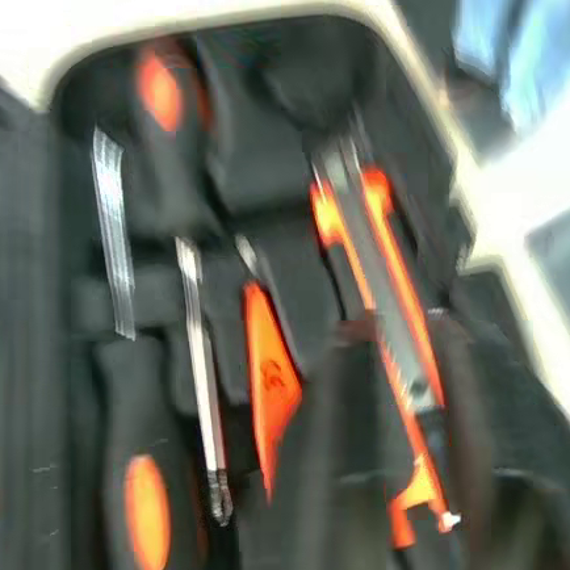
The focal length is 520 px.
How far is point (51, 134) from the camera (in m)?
0.20
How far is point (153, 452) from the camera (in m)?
0.15
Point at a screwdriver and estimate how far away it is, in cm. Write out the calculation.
Location: (153, 519)
Endpoints: (105, 482), (192, 472)
Size in pixels = √((192 − 105)² + (482 − 472)²) = 88 px
Real size ≈ 2.4 cm
Distance = focal length × real size / size in pixels = 520 × 2.4 / 88 = 14.2 cm
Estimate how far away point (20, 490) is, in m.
0.14
